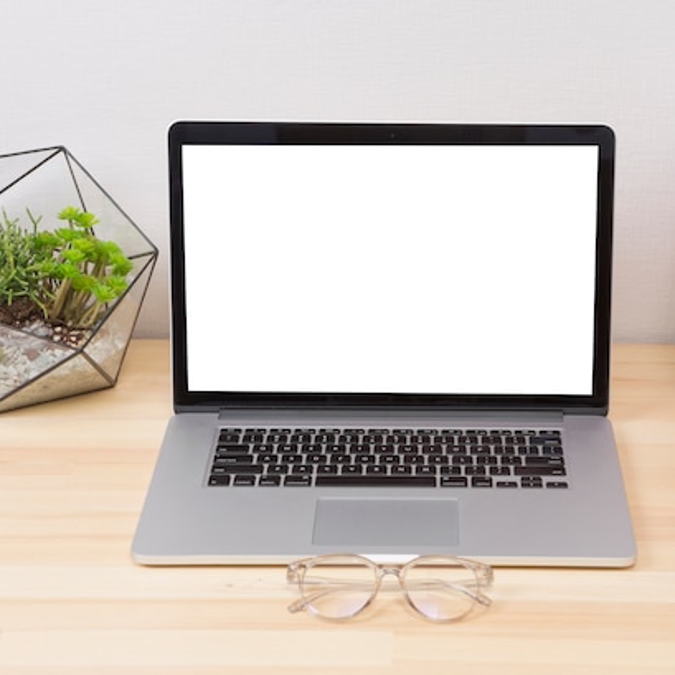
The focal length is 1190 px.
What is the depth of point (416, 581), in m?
0.874
